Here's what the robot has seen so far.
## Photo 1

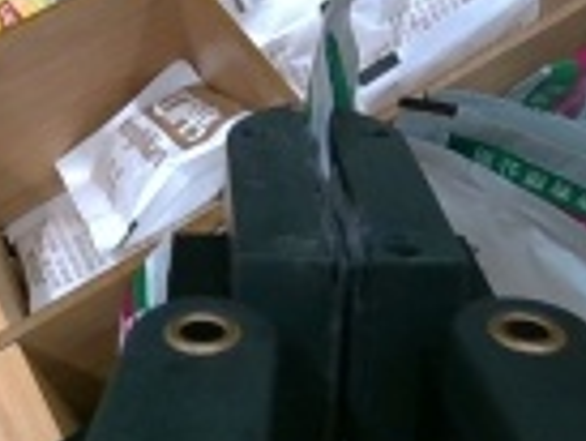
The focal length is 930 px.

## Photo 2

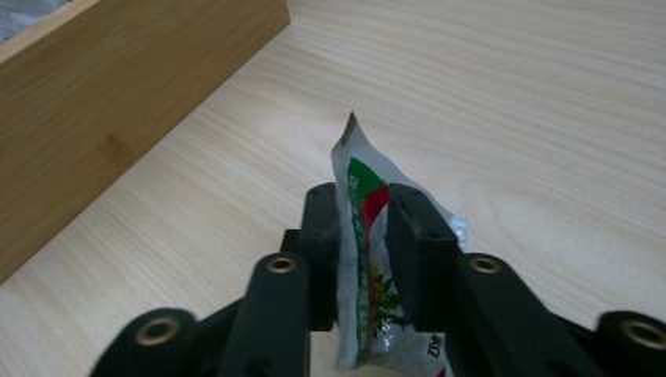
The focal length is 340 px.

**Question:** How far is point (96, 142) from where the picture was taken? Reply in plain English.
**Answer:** Relative to the camera, point (96, 142) sits at a depth of 17.0 centimeters.

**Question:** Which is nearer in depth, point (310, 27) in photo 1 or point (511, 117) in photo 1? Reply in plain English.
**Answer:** When point (310, 27) in photo 1 and point (511, 117) in photo 1 are compared by distance to the camera, the closer is point (511, 117) in photo 1.

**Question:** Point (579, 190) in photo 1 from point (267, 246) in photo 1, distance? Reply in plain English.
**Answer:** From point (579, 190) in photo 1 to point (267, 246) in photo 1 it is 10.5 centimeters.

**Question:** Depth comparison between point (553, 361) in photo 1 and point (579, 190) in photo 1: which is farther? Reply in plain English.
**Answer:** Depth comparison of point (553, 361) in photo 1 and point (579, 190) in photo 1: the farther is point (579, 190) in photo 1.

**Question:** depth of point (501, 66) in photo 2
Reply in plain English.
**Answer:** The camera sees point (501, 66) in photo 2 at a depth of 19.6 centimeters.

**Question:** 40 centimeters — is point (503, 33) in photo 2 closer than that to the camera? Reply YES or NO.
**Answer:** YES

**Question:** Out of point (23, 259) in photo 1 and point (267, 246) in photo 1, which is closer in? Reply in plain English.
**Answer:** When point (23, 259) in photo 1 and point (267, 246) in photo 1 are compared by distance to the camera, the closer is point (267, 246) in photo 1.

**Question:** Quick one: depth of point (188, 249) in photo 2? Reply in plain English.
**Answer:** Point (188, 249) in photo 2 is at a depth of 15.9 centimeters.

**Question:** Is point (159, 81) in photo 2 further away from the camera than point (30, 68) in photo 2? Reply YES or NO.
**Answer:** YES

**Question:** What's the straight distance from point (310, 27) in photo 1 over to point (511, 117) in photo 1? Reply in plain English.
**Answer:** Straight-line distance, point (310, 27) in photo 1 to point (511, 117) in photo 1: 6.3 centimeters.

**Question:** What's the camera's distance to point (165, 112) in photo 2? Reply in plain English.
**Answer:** From the lens, point (165, 112) in photo 2 is about 19.4 centimeters away.

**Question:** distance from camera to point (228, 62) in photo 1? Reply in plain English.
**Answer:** The camera sees point (228, 62) in photo 1 at a depth of 20.7 centimeters.

